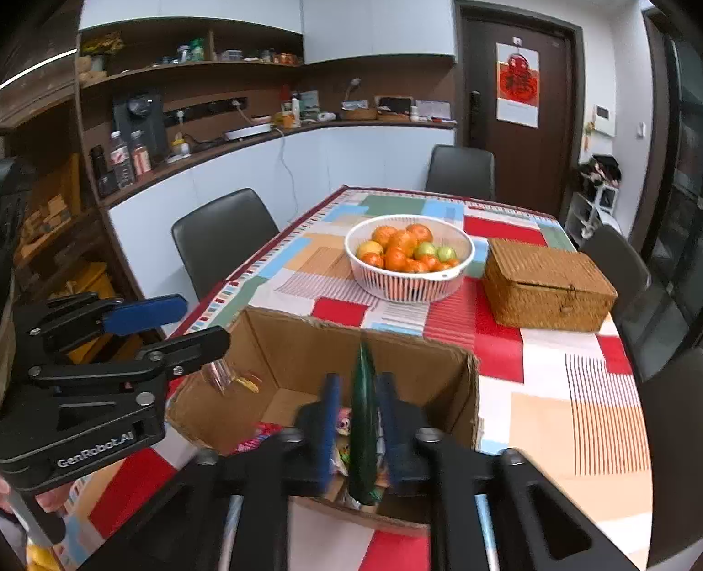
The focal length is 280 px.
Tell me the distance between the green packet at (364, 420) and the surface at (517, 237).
~31.7 in
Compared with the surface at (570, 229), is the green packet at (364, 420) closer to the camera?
Yes
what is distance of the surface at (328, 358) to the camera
~11.1 in
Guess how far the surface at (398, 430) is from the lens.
~3.2 in
